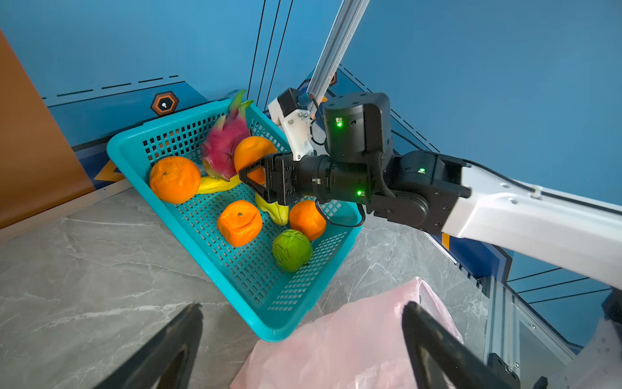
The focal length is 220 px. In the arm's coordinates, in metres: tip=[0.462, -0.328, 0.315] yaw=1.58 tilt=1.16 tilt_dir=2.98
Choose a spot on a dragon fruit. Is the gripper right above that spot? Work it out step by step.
Dragon fruit: at (230, 130)
Going straight down, the gripper lands at: (227, 356)
Offset right in the image ~ -0.067 m
Offset up in the image ~ 0.295 m
Image right, in the arm's axes = (cos(yaw), sin(yaw)) = (cos(1.58), sin(1.58)) = (-0.009, 1.000)
Image up, in the arm's axes = (-sin(yaw), cos(yaw)) = (-1.000, -0.009)
Move = offset right * image right + offset up * image up = -0.067 * (-0.009, 1.000) + 0.295 * (-1.000, -0.009) = (-0.294, -0.070) m
Goal = tip + move = (0.462, -0.328) + (-0.294, -0.070) = (0.168, -0.398) m
Length of the move = sqrt((-0.294)**2 + (-0.070)**2) = 0.302 m
Lined up (within 0.02 m)? 0.302 >= 0.02, so no
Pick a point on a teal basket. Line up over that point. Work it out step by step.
Teal basket: at (270, 296)
Going straight down, the gripper lands at: (227, 356)
Offset right in the image ~ 0.055 m
Offset up in the image ~ 0.078 m
Image right, in the arm's axes = (cos(yaw), sin(yaw)) = (cos(1.58), sin(1.58)) = (-0.009, 1.000)
Image up, in the arm's axes = (-sin(yaw), cos(yaw)) = (-1.000, -0.009)
Move = offset right * image right + offset up * image up = 0.055 * (-0.009, 1.000) + 0.078 * (-1.000, -0.009) = (-0.078, 0.054) m
Goal = tip + move = (0.462, -0.328) + (-0.078, 0.054) = (0.384, -0.274) m
Length of the move = sqrt((-0.078)**2 + 0.054**2) = 0.095 m
Already lined up (within 0.02 m)? 0.095 >= 0.02, so no
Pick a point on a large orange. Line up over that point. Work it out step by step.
Large orange: at (176, 174)
Going straight down, the gripper lands at: (227, 356)
Offset right in the image ~ -0.131 m
Offset up in the image ~ 0.219 m
Image right, in the arm's axes = (cos(yaw), sin(yaw)) = (cos(1.58), sin(1.58)) = (-0.009, 1.000)
Image up, in the arm's axes = (-sin(yaw), cos(yaw)) = (-1.000, -0.009)
Move = offset right * image right + offset up * image up = -0.131 * (-0.009, 1.000) + 0.219 * (-1.000, -0.009) = (-0.218, -0.133) m
Goal = tip + move = (0.462, -0.328) + (-0.218, -0.133) = (0.244, -0.461) m
Length of the move = sqrt((-0.218)**2 + (-0.133)**2) = 0.255 m
Already lined up (within 0.02 m)? 0.255 >= 0.02, so no
